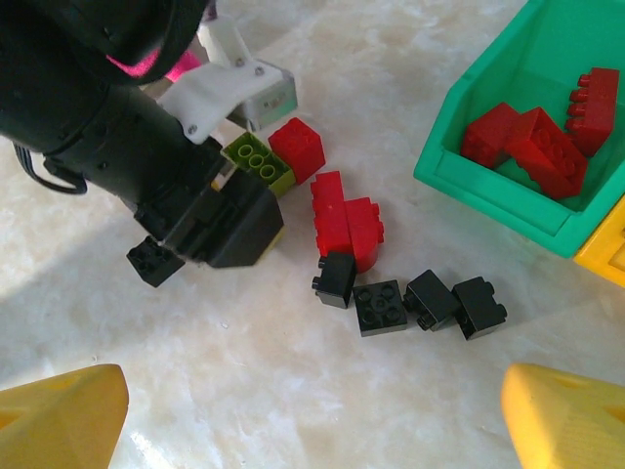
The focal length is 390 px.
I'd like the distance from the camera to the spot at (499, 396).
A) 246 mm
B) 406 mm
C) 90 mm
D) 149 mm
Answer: A
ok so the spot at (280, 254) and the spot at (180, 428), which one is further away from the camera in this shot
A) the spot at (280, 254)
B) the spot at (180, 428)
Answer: A
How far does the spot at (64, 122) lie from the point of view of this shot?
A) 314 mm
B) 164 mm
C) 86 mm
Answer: B
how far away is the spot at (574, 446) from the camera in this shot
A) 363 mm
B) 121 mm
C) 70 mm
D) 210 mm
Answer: C
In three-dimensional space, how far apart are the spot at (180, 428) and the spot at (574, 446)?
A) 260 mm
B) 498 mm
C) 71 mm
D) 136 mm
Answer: A
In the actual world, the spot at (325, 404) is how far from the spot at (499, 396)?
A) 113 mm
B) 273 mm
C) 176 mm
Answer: A
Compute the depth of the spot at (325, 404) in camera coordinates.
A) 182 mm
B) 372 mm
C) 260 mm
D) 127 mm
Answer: C
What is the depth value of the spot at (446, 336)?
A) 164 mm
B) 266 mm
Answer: B
